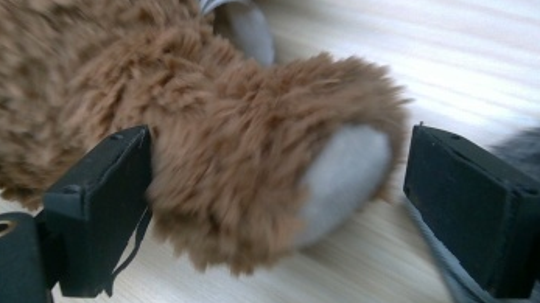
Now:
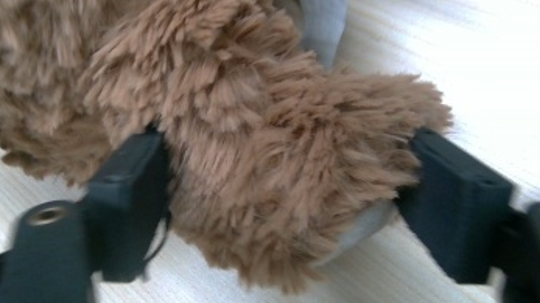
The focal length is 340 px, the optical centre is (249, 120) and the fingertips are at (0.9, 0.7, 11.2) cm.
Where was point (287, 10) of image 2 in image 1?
[222, 35]
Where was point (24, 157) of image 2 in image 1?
[20, 191]
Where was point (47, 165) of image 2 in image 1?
[40, 194]
